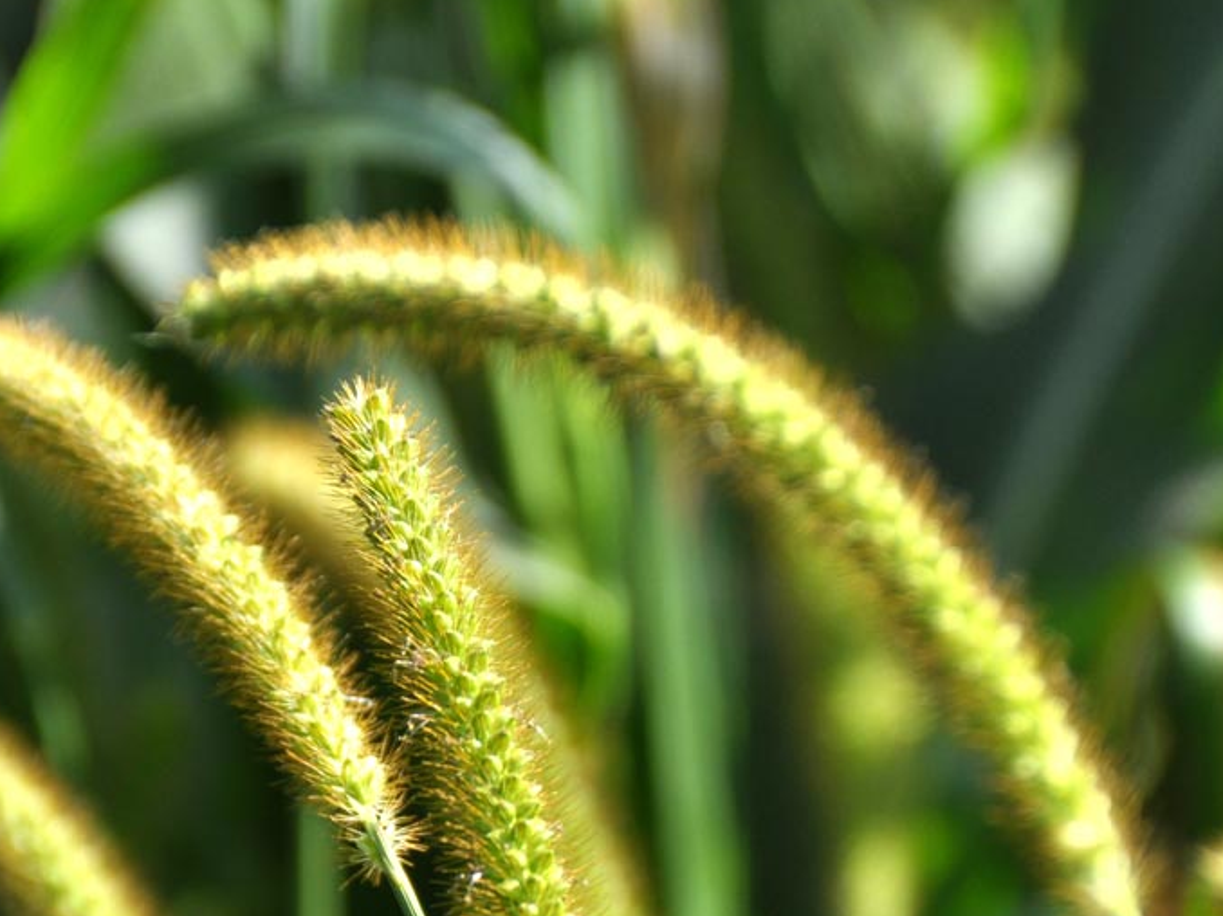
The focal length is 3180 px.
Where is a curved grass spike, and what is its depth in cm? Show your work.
Position in the image: (756, 448)
Edges: (338, 224), (1131, 830)
Size in pixels = √((1131 - 338)² + (830 - 224)²) = 998 px
Real size ≈ 9.5 cm
Distance = focal length × real size / size in pixels = 3180 × 9.5 / 998 = 30.3 cm
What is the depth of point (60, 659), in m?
0.425
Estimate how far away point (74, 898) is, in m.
0.304
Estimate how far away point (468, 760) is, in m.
0.257
